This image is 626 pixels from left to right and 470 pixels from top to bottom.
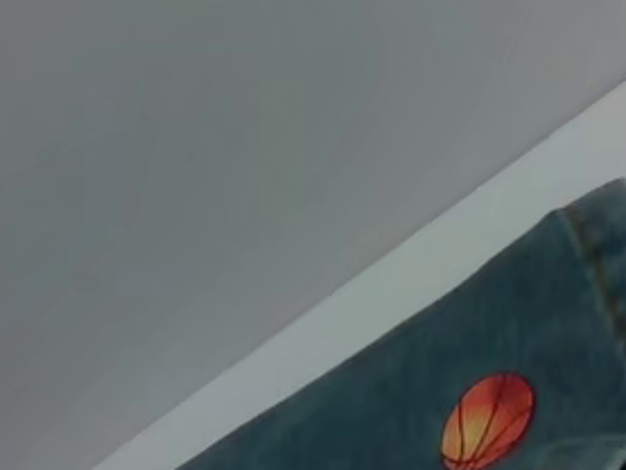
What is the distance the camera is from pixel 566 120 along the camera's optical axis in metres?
0.40

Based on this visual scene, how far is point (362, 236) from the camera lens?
41.7cm

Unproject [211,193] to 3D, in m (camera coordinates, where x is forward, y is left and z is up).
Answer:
(0.408, 0.030, 0.013)

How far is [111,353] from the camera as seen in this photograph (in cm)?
44.5

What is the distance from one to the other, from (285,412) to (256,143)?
0.08 m

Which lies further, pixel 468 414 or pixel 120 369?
pixel 120 369

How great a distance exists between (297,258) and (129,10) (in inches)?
3.84

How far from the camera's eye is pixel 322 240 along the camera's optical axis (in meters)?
0.42

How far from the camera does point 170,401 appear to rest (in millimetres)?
457

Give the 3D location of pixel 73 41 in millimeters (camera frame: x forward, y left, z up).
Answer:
(375, 66, 53)

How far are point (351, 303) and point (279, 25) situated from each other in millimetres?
91

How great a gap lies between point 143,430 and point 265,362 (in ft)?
0.20

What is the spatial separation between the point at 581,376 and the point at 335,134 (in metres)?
0.12

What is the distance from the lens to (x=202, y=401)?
1.469 ft

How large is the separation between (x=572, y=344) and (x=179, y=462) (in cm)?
16.2

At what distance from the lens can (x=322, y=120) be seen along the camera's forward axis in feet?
1.29

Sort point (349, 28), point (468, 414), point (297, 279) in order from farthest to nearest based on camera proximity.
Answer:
1. point (297, 279)
2. point (349, 28)
3. point (468, 414)

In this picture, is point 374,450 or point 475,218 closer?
point 374,450

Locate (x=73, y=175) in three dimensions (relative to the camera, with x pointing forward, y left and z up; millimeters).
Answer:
(403, 71, 18)

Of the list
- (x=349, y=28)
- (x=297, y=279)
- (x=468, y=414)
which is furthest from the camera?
(x=297, y=279)

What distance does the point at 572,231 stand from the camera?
1.100ft

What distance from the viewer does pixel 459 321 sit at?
1.156 ft
